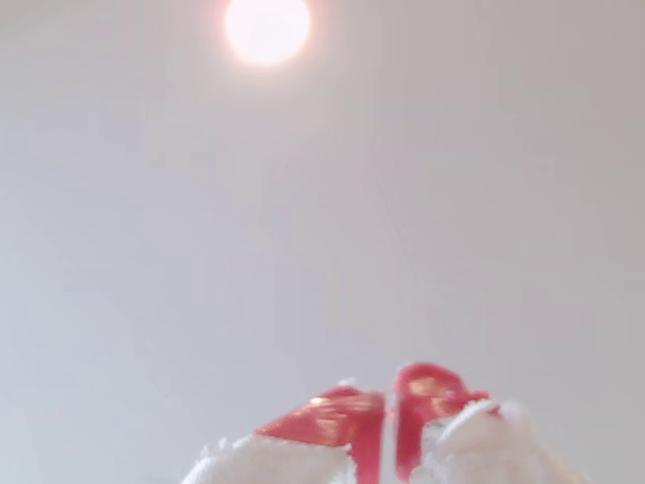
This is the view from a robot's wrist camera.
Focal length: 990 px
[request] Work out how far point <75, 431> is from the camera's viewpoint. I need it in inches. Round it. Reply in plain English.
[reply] Seen from the camera, point <75, 431> lies at a depth of 20 inches.
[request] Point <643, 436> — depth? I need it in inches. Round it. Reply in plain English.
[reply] In this image, the depth of point <643, 436> is roughly 20 inches.
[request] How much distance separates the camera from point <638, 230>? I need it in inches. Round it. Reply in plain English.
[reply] The distance between the lens and point <638, 230> is 21 inches.
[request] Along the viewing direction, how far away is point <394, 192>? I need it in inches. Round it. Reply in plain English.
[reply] From the look of it, point <394, 192> is 20 inches from the camera.
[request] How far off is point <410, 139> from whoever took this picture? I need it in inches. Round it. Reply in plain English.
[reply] The photo places point <410, 139> at a depth of 21 inches.
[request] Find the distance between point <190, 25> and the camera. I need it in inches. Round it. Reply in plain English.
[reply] The distance from the camera to point <190, 25> is 20 inches.
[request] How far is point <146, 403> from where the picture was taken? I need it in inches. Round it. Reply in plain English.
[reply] The camera's distance to point <146, 403> comes out to 20 inches.
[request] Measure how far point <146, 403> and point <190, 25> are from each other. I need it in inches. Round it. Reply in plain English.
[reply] Point <146, 403> and point <190, 25> sit about 8 inches from each other.
